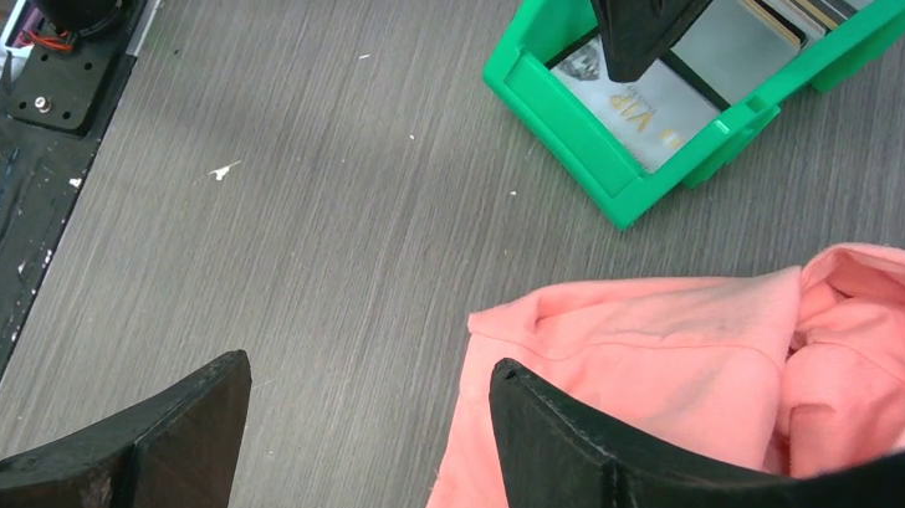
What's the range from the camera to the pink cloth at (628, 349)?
248 mm
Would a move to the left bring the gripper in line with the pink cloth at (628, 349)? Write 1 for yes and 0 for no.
0
